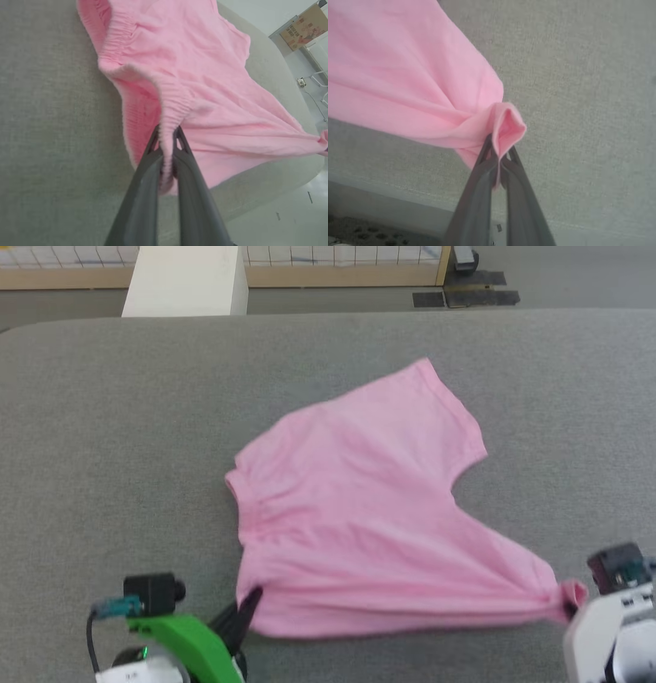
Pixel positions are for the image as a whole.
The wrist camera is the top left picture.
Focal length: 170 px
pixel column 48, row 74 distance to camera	129 mm.
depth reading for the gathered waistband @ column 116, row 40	163 mm.
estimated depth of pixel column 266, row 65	455 mm.
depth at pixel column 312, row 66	2763 mm.
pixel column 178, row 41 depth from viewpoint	224 mm.
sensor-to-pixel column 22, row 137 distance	112 mm.
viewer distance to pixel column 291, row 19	1259 mm.
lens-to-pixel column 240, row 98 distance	237 mm.
